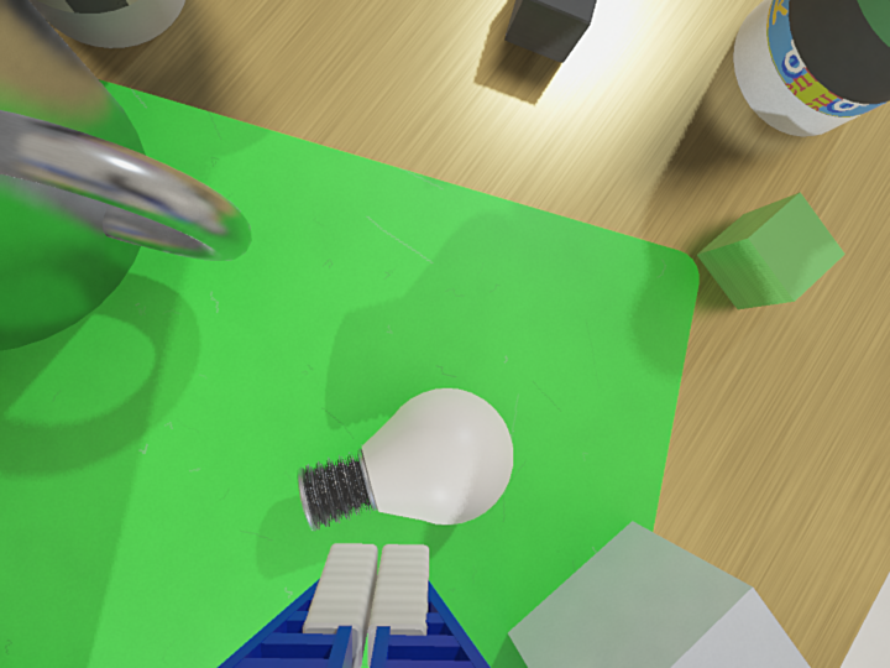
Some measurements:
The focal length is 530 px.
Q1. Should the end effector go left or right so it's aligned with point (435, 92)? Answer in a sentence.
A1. Pretty sure it's right.

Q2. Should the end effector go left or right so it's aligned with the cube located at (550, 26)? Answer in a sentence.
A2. Pretty sure it's right.

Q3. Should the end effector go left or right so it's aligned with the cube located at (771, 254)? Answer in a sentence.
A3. Pretty sure it's right.

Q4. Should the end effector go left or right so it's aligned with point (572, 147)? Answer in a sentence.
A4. Pretty sure it's right.

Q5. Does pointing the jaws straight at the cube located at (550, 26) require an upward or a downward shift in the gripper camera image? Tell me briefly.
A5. Should be up.

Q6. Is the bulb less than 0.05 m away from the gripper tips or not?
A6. yes

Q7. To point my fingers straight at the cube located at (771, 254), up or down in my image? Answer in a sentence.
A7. Camera frame says up.

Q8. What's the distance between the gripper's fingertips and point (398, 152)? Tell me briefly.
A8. About 0.116 m.

